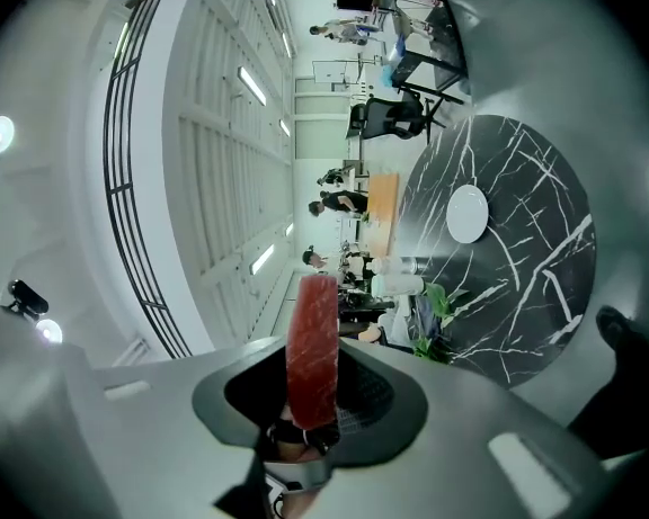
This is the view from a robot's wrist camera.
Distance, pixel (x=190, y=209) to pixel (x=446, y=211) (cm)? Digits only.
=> 230
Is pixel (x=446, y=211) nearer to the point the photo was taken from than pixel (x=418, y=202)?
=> yes
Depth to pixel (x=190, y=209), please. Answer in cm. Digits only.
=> 162
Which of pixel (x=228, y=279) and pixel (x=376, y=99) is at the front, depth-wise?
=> pixel (x=376, y=99)
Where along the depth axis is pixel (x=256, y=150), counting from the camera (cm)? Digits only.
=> 321
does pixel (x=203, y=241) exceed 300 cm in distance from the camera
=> no
